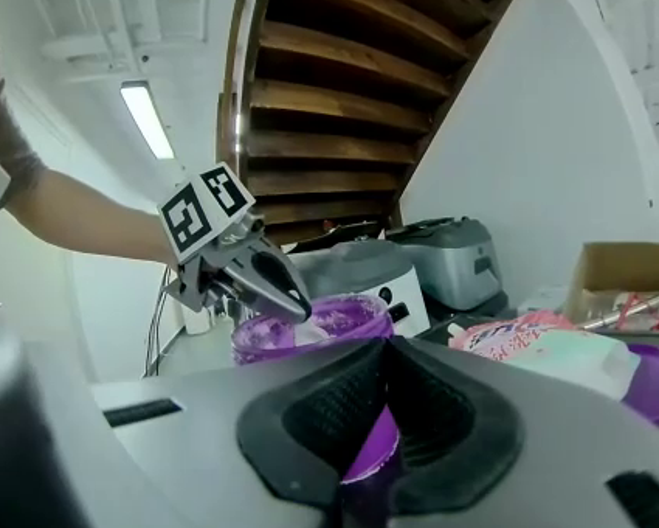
(1) Quick sanity check: pixel <517, 267> more than 82 inches out from the camera? (yes/no)
Solution: No
(2) In this picture, how far from the camera is pixel <374, 70>? Answer in inches. Just the number.
Solution: 36.1
(3) I'd like the distance from the camera to pixel <498, 52>. Answer in inches. Just the number.
Solution: 29.5
